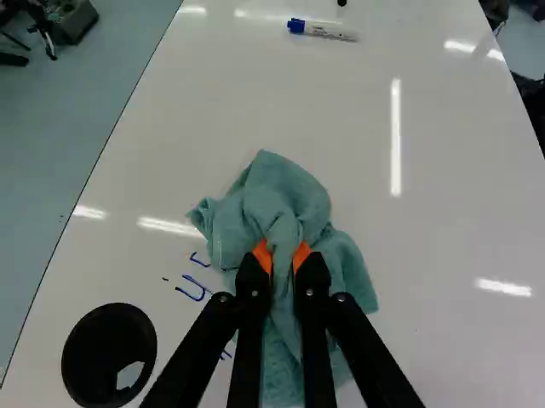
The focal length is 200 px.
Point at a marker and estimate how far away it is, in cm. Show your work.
Position in the image: (328, 30)
Edges: (287, 24), (356, 34)
Span in pixels = √((356 − 287)² + (34 − 24)²) = 70 px
True span ≈ 12.0 cm
Depth = focal length × true span ÷ span in pixels = 200 × 12.0 ÷ 70 = 34.3 cm
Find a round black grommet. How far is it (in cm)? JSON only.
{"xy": [114, 339], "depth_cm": 18.6}
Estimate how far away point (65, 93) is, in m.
1.205
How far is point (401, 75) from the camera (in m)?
0.317
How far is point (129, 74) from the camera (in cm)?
126.2
